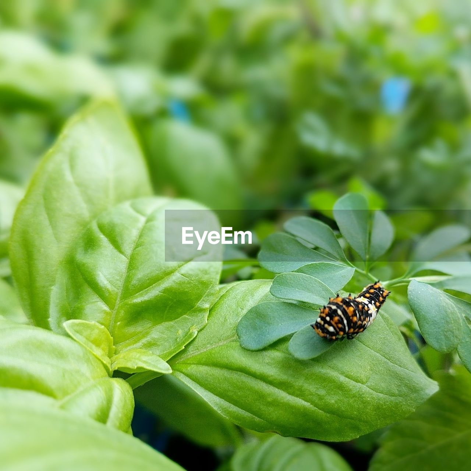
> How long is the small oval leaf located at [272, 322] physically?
around 19 mm
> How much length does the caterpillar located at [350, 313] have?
around 18 mm
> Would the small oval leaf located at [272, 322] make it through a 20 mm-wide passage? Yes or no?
yes
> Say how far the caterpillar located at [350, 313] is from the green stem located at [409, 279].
around 35 mm
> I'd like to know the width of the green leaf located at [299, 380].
around 35 mm
